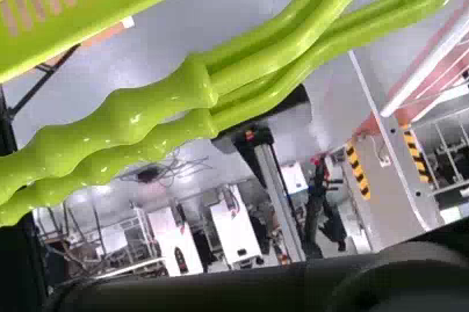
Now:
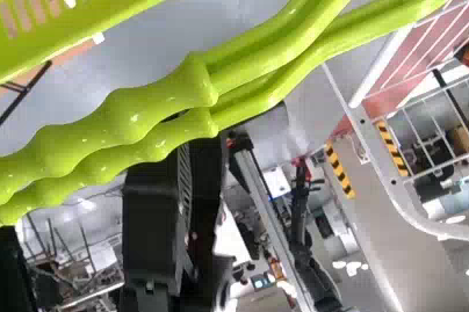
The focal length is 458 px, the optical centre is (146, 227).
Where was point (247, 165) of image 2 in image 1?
[266, 159]
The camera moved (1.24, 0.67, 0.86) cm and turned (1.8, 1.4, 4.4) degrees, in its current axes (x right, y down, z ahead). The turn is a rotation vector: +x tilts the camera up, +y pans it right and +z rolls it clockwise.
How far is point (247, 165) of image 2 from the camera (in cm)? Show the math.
Match in image 1: (266, 159)
Lens distortion: small
With the camera's turn undone = (266, 159) rotated by (-1.8, -1.4, -4.4) degrees = (249, 166)
Disparity in x = 249 - 247 = 2 px, too small to triangulate
Depth ≈ 266.9 cm
